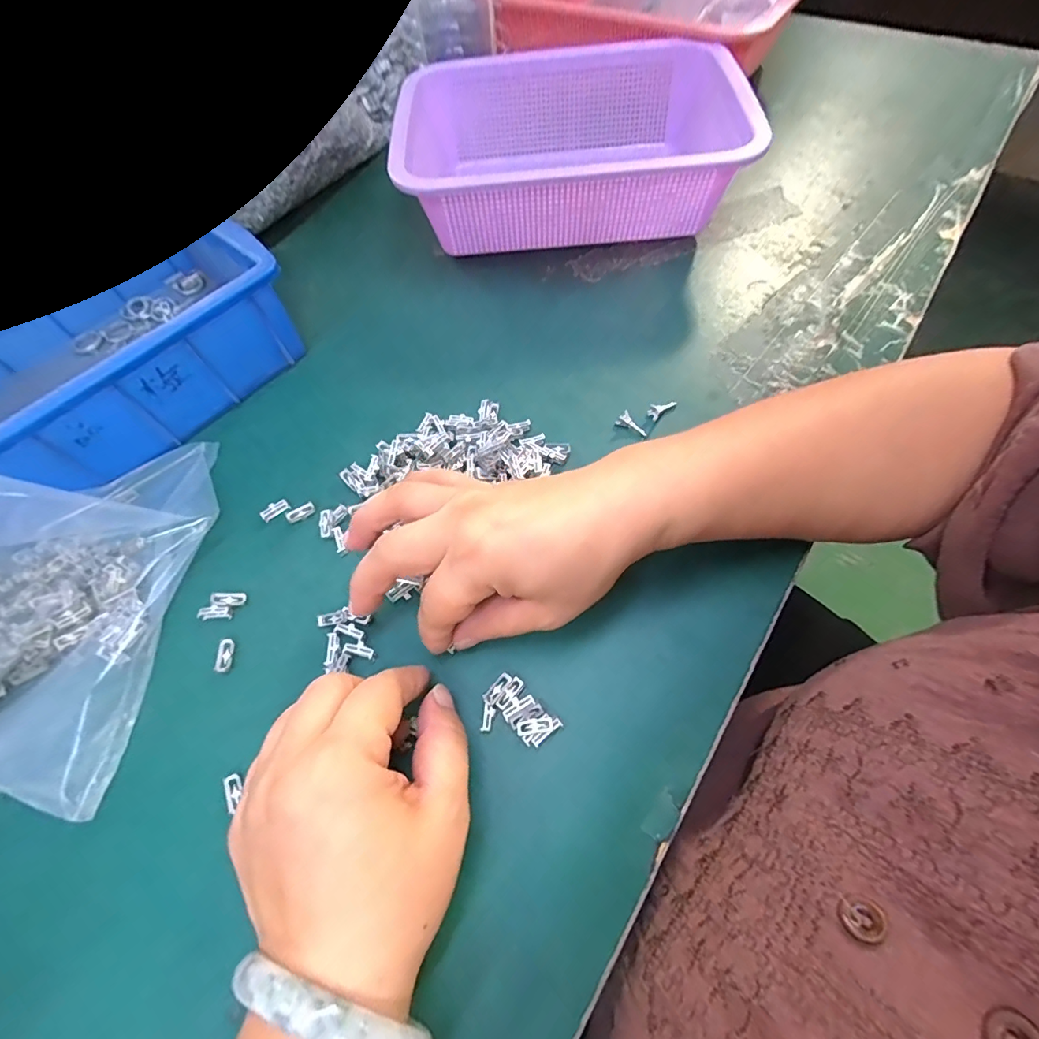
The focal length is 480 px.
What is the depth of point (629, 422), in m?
0.30
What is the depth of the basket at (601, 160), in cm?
39.4
